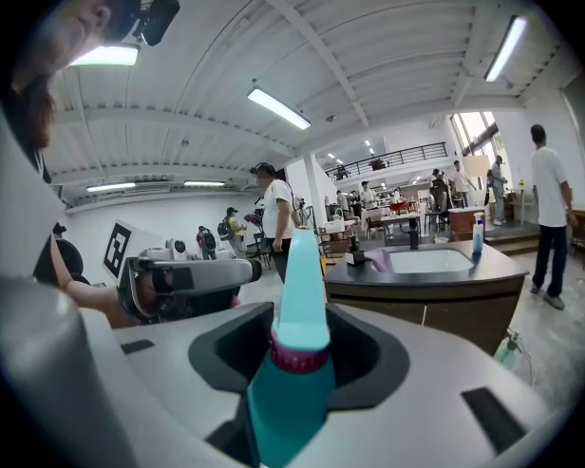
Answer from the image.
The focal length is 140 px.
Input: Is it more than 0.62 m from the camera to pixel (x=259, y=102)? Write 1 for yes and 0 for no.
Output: 1
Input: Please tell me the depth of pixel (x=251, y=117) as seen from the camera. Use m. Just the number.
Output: 1.969
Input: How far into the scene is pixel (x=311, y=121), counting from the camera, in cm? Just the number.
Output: 233.6
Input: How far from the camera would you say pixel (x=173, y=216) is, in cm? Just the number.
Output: 384.1
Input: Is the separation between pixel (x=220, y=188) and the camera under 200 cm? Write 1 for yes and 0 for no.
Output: 0
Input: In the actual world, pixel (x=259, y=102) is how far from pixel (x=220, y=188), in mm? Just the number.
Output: 4054
